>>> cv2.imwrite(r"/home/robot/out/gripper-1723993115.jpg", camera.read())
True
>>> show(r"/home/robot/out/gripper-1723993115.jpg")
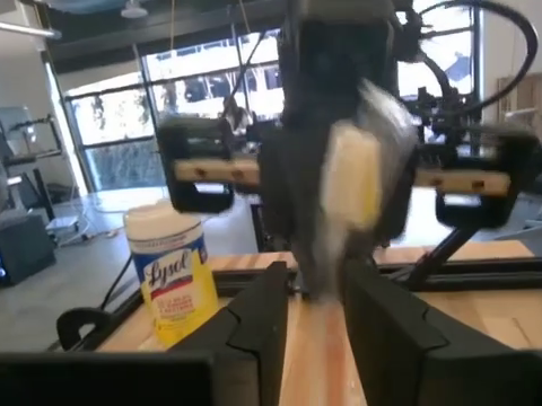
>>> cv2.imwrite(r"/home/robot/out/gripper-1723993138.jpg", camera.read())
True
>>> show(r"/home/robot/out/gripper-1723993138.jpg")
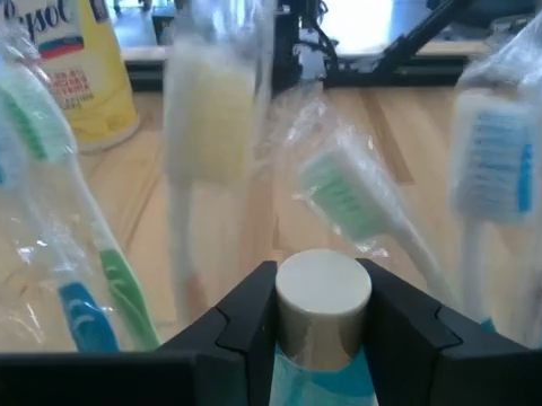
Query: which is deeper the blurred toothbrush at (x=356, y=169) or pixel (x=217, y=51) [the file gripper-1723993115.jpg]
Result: pixel (x=217, y=51)
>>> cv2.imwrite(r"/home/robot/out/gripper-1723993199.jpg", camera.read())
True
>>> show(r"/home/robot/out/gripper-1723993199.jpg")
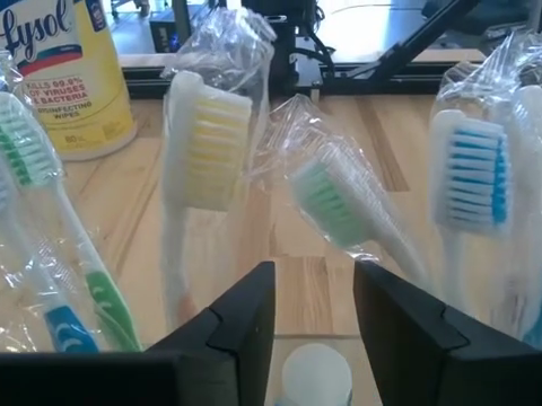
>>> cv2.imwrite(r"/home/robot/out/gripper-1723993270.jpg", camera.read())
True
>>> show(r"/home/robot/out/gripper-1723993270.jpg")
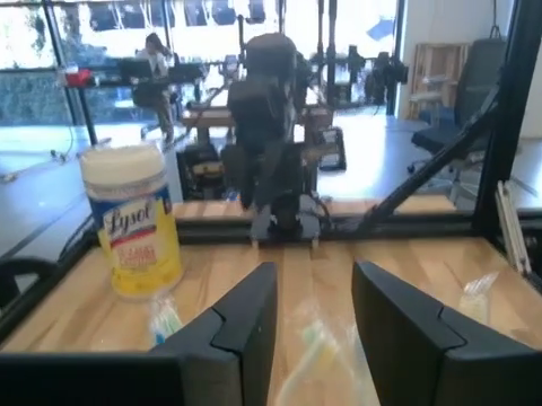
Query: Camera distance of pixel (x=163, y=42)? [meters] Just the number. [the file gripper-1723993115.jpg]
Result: 4.8
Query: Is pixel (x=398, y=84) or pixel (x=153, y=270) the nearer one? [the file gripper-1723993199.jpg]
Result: pixel (x=153, y=270)
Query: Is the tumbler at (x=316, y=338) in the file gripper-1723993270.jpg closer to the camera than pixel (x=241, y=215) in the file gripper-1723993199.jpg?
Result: no
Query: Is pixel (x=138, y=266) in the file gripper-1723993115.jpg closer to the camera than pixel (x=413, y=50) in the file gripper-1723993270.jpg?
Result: yes
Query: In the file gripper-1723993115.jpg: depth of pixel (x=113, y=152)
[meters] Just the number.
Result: 5.3
